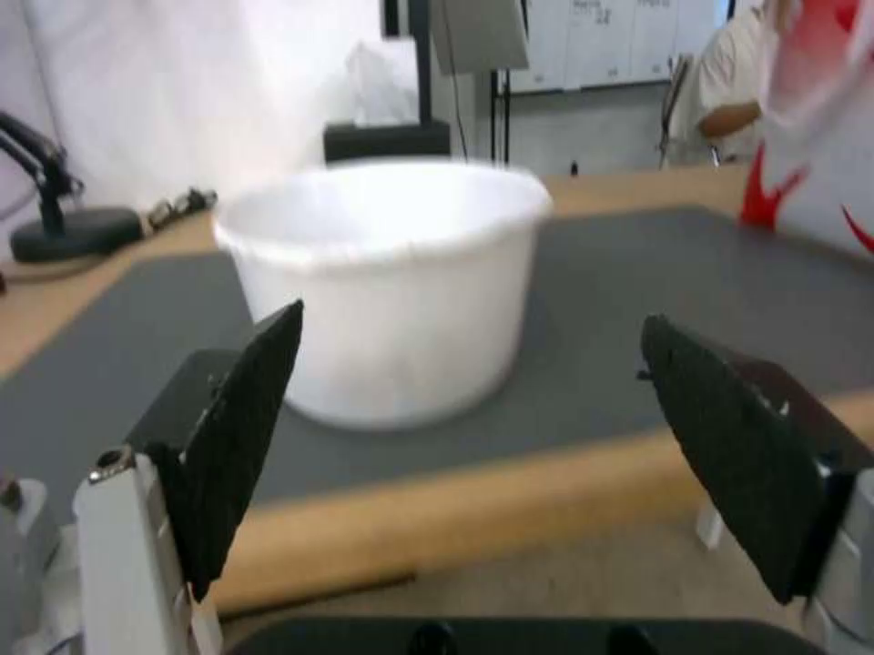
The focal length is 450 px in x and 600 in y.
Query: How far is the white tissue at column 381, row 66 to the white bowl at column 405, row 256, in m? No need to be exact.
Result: 0.56 metres
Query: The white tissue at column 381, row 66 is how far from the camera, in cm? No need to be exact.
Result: 70 centimetres
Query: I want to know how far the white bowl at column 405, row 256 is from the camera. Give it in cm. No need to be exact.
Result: 22 centimetres
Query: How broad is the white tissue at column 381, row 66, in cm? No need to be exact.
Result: 11 centimetres
